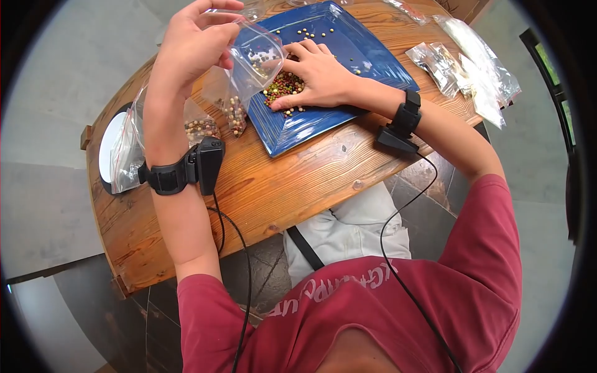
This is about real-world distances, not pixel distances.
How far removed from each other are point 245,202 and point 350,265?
0.729 ft

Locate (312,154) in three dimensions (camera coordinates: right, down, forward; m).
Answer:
(0.039, -0.068, 0.306)

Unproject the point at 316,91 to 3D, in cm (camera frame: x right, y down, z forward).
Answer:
(4.2, -15.8, 25.6)

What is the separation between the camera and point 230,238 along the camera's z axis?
0.32m

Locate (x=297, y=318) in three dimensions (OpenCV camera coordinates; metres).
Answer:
(0.012, 0.157, 0.211)

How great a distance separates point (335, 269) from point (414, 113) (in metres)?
0.29

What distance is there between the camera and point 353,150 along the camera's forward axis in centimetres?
29.8

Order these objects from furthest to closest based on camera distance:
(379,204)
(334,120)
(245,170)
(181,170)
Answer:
(379,204) → (245,170) → (334,120) → (181,170)

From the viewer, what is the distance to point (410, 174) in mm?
988

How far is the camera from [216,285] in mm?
226

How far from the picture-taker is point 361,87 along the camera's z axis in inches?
9.12

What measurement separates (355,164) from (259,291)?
108.1 cm

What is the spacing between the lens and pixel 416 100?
19.6 centimetres

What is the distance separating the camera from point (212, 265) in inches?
10.65

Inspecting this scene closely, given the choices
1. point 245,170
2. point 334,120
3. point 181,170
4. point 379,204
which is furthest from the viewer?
point 379,204

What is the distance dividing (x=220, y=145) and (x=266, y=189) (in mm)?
139

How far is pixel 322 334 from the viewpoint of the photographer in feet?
0.61

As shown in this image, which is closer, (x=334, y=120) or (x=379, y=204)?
(x=334, y=120)

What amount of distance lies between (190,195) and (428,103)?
1.125 ft

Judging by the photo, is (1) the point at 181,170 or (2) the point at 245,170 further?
(2) the point at 245,170

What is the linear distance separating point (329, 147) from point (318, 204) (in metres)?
0.10

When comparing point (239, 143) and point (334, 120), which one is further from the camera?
point (239, 143)

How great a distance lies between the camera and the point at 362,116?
0.29 metres
